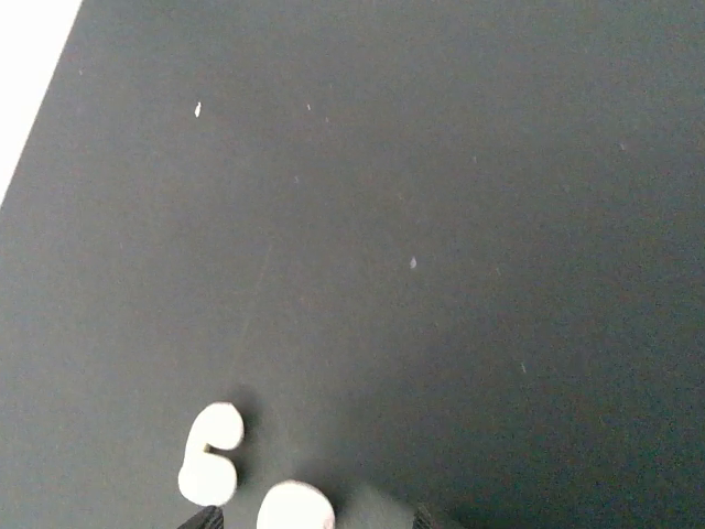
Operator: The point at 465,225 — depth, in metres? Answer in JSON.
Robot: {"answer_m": 0.127}
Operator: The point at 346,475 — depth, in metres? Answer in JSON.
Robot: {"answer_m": 0.123}
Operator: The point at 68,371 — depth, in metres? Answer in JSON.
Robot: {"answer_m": 0.202}
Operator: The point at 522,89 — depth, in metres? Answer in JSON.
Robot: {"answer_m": 0.130}
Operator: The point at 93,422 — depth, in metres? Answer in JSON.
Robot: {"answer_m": 0.182}
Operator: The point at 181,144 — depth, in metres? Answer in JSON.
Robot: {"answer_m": 0.206}
